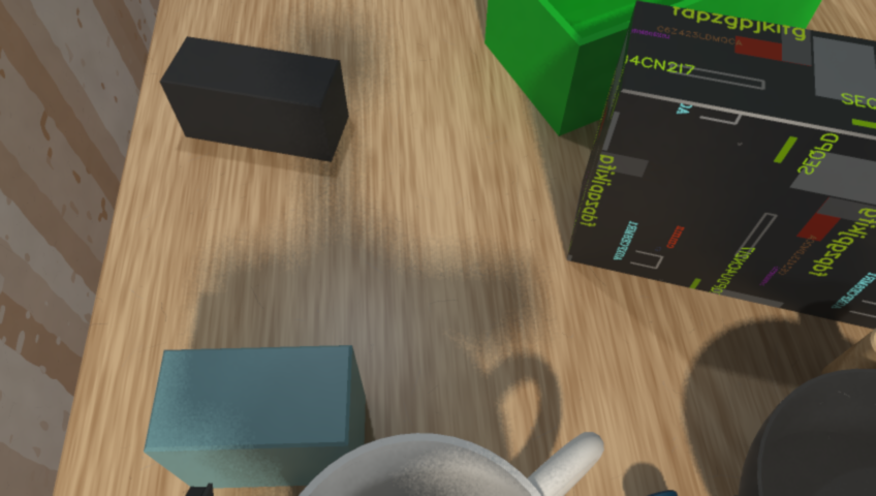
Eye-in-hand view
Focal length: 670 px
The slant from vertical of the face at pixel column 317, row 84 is 90 degrees.
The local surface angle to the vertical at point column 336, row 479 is 2 degrees.
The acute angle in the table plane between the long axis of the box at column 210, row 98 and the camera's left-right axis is 12 degrees.
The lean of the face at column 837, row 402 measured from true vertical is 14 degrees.
